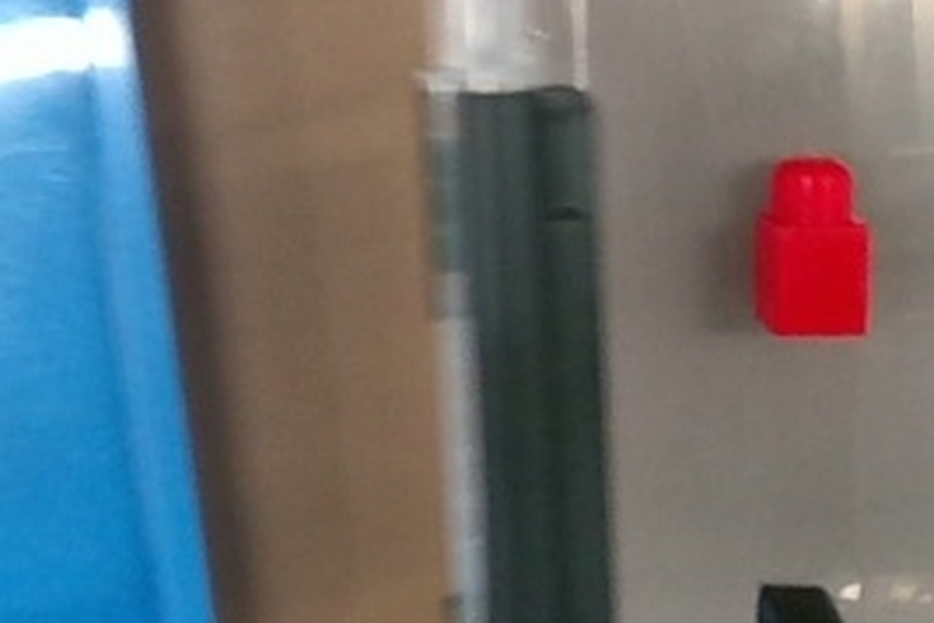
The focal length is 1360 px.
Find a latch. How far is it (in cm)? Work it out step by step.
Pixel: (540, 456)
Edges: (478, 471), (607, 466)
Apparent size = √((607 − 478)² + (471 − 466)²) = 129 px
True size ≈ 3.0 cm
Distance = focal length × true size ÷ apparent size = 1360 × 3.0 ÷ 129 = 31.6 cm
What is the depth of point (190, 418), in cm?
48.2
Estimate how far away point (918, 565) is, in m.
0.48
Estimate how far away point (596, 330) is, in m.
0.31
